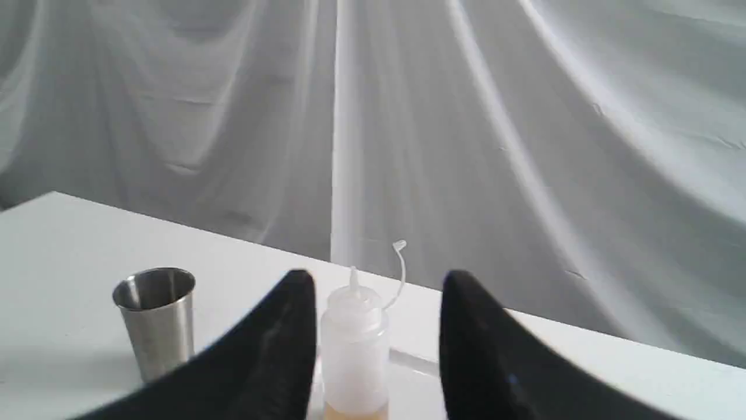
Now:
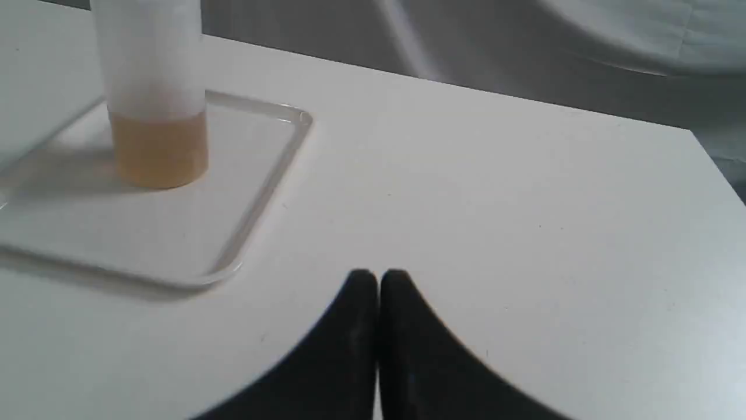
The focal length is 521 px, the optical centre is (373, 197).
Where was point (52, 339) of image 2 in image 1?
out of view
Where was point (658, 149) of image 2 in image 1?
out of view
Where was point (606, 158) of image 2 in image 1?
out of view
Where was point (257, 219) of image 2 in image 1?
out of view
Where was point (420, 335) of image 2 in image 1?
on the gripper
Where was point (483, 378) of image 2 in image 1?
on the gripper
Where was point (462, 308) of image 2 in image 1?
out of view
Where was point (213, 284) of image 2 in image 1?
out of view
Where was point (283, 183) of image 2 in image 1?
out of view
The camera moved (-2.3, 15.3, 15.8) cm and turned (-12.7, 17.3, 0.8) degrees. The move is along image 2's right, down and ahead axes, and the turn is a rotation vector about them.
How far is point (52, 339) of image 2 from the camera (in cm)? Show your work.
In image 1: out of view, so can't triangulate
Depth by eye ≈ 28.0 cm
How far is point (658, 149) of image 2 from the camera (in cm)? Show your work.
In image 1: out of view, so can't triangulate
Depth by eye ≈ 58.3 cm
